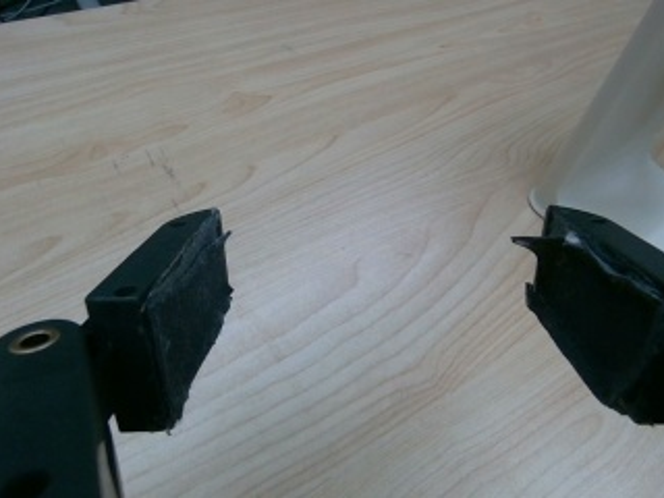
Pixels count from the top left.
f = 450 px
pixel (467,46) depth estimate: 16.1 inches
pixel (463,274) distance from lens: 9.9 inches
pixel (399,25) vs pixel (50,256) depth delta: 7.1 inches
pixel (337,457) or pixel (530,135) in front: pixel (337,457)
